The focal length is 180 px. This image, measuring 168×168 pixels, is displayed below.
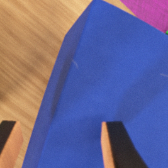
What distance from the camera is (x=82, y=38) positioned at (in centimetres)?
8.6

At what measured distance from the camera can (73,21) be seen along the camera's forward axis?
0.175 meters

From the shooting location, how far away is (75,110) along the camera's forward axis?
0.086 meters

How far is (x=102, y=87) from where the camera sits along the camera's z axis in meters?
0.089

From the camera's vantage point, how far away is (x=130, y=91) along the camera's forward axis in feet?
0.308

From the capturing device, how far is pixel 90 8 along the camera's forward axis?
0.089 meters
